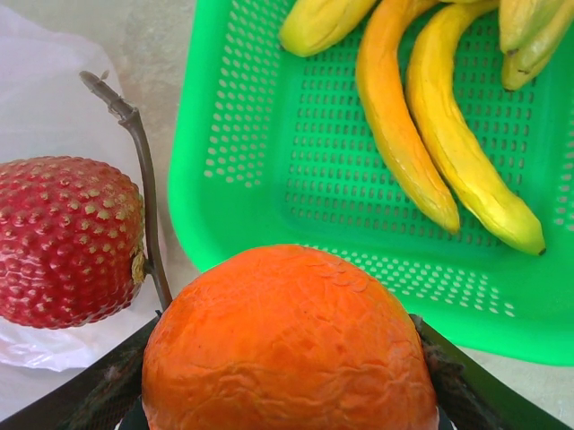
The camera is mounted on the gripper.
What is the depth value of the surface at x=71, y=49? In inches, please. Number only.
14.0
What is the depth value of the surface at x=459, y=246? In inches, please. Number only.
10.0
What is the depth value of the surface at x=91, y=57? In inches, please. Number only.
13.8
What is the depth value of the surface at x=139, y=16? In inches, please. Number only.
13.3
